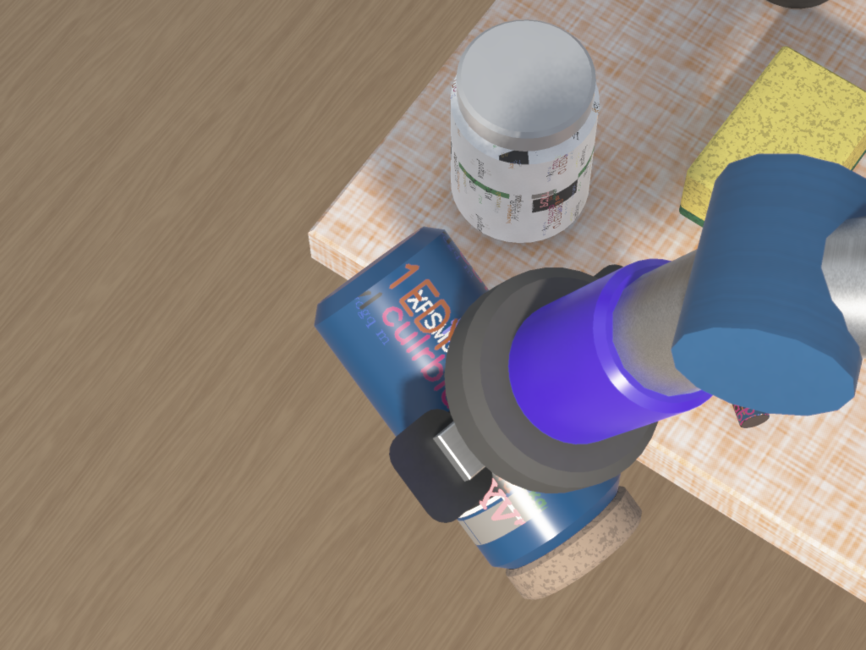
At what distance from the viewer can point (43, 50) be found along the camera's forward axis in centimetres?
206.3

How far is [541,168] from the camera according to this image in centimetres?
89.4

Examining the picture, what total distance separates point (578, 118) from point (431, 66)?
1.186m

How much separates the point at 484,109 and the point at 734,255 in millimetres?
313

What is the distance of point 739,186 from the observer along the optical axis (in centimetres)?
59.5

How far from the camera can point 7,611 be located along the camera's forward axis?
5.933 ft

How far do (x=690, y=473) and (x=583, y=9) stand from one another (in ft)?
0.827

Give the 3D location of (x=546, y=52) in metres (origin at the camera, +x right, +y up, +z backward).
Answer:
(0.050, 0.121, -0.891)

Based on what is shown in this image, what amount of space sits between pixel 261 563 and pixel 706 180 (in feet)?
3.211

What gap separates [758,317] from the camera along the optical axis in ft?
1.860

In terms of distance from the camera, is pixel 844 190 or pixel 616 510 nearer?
pixel 844 190

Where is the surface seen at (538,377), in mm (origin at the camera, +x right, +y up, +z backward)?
(36, -18, -695)

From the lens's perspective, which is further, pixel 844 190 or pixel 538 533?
pixel 538 533

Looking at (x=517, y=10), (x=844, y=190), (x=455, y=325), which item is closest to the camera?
(x=844, y=190)

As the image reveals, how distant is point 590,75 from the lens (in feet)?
2.904

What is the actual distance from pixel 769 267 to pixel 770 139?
37.9cm

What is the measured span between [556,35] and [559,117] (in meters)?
0.042

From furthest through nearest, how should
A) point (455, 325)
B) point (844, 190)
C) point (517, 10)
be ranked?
1. point (517, 10)
2. point (455, 325)
3. point (844, 190)

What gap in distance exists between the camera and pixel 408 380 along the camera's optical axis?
77.2 cm

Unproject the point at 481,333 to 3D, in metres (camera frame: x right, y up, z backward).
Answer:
(0.017, -0.003, -0.719)

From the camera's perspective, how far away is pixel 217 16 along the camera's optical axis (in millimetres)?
2078

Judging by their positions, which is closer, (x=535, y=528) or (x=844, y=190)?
(x=844, y=190)

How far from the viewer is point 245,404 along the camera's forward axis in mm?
1892
